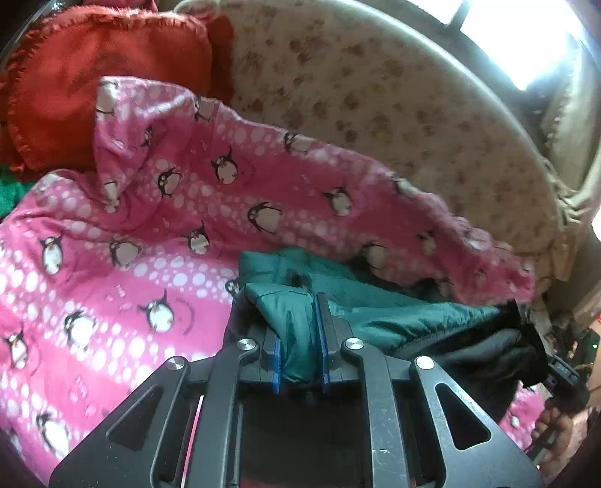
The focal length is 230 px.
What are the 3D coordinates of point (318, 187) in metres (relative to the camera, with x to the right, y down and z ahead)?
(0.032, -0.090, 0.345)

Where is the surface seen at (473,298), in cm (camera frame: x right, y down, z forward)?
(40.7, 12.1, 41.3)

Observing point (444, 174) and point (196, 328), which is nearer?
point (196, 328)

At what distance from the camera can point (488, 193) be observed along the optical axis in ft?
1.212

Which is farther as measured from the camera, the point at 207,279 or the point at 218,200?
the point at 218,200

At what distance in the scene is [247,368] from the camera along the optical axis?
2.87 inches

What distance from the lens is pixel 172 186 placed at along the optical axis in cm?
30.5

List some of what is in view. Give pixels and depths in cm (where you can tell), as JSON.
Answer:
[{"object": "pink penguin-print blanket", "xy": [131, 244], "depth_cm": 27.2}, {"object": "red fringed cushion", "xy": [94, 75]}, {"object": "dark green quilted jacket", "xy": [394, 311]}, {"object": "bright window", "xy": [506, 29]}, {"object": "floral sheet", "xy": [375, 94], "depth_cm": 31.6}]

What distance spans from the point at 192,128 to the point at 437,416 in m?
0.389

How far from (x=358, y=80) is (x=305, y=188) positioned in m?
0.215

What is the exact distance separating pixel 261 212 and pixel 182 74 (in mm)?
266

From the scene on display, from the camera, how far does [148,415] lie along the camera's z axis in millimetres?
46

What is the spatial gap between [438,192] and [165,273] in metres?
0.470

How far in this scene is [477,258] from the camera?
1.200ft

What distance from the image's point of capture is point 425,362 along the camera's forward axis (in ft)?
0.219

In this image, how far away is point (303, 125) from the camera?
34.1cm

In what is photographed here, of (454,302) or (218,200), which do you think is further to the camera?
(454,302)

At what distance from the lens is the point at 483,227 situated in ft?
1.315
